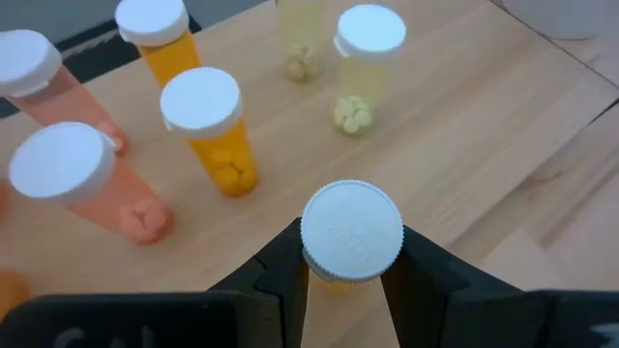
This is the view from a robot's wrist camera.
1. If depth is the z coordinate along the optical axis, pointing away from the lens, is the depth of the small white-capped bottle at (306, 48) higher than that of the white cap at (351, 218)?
yes
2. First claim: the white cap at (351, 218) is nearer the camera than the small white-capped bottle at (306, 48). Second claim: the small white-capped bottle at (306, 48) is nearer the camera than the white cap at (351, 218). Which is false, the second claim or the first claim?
the second claim
